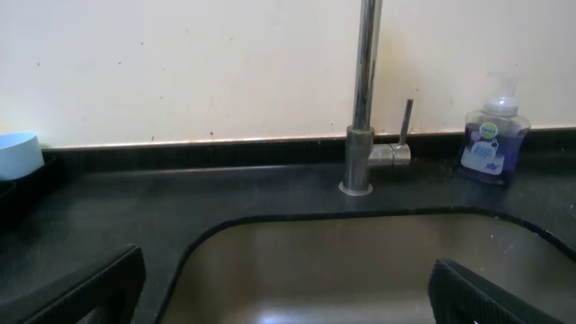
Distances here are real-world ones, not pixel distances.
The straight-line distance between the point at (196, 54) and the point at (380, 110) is 12 inches.
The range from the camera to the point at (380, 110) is 19 inches.
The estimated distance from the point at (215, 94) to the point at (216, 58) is 2 inches.
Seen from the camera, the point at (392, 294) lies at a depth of 17 inches.
